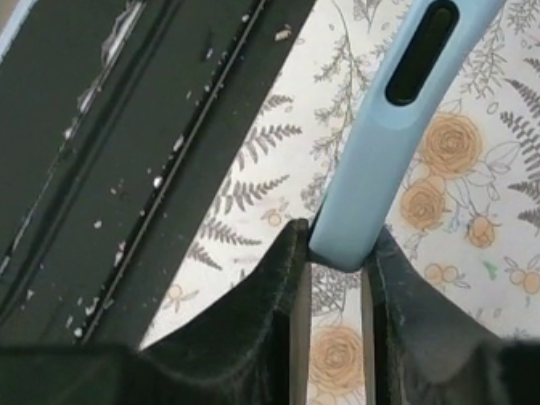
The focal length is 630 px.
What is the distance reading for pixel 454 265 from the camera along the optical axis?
0.38 metres

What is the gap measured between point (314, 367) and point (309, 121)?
0.15 m

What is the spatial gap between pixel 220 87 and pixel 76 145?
9.3 centimetres

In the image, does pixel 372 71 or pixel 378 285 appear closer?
pixel 378 285

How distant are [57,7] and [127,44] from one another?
4.8cm

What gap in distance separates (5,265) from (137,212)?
83 mm

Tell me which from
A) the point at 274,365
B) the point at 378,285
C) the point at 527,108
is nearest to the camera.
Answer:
the point at 274,365

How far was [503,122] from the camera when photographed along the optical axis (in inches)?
14.79

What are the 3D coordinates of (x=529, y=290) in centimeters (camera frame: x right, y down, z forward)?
(15.8, 5.4, 37.3)

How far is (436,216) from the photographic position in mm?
378

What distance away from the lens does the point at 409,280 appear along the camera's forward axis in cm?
10.3

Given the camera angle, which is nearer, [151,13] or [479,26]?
[479,26]

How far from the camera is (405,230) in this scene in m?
0.38

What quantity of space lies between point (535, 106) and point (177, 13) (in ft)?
0.76

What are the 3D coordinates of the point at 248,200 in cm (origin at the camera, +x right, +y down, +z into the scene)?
(-1.2, -0.2, 38.6)

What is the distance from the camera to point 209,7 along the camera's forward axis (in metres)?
0.39

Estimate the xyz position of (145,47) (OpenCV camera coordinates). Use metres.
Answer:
(-0.076, -0.095, 0.391)

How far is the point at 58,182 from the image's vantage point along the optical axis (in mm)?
392

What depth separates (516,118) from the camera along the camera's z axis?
1.231ft

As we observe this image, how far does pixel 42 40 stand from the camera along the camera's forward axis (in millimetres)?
392

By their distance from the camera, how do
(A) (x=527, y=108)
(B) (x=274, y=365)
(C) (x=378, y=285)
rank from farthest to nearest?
(A) (x=527, y=108) > (C) (x=378, y=285) > (B) (x=274, y=365)

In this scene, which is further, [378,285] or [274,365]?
[378,285]

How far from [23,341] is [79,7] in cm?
20.2
